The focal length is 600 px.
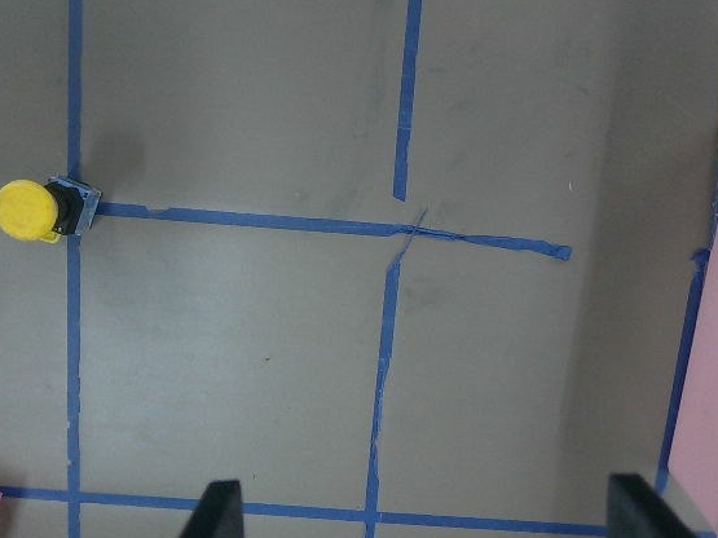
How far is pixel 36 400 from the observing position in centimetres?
47.9

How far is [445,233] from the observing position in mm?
454

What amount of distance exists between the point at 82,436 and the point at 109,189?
198 millimetres

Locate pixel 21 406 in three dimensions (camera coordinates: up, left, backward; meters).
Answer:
(-0.109, 0.267, -0.480)

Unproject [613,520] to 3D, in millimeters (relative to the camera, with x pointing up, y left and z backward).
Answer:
(-59, -60, -139)

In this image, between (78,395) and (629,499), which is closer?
(629,499)

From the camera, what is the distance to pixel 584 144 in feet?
1.451

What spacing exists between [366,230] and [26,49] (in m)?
0.278

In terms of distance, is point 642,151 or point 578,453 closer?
point 642,151

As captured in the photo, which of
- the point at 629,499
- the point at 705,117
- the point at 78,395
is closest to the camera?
the point at 629,499

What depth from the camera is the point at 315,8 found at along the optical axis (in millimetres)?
431

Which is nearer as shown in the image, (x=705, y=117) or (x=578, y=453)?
(x=705, y=117)

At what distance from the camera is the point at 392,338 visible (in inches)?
18.38

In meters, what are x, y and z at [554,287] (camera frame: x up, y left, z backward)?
(-0.014, -0.150, -0.459)

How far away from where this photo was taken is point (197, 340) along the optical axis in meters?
0.470

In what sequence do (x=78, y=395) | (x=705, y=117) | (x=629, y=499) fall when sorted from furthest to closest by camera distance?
(x=78, y=395), (x=705, y=117), (x=629, y=499)

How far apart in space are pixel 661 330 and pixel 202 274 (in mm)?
359

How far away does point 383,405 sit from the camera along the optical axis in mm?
475

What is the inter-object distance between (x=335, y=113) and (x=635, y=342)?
291 millimetres

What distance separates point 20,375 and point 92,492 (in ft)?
0.361

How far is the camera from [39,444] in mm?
485

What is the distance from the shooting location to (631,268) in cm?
45.6

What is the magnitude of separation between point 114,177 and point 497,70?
293 mm
